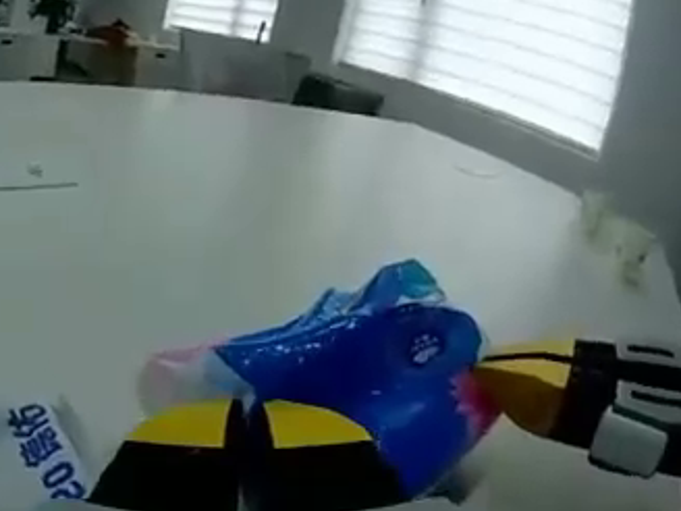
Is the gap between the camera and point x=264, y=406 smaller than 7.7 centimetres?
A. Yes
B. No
B
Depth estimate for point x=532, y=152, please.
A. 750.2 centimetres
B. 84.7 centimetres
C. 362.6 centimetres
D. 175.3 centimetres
D
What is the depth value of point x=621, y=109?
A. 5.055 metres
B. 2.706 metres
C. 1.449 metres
C
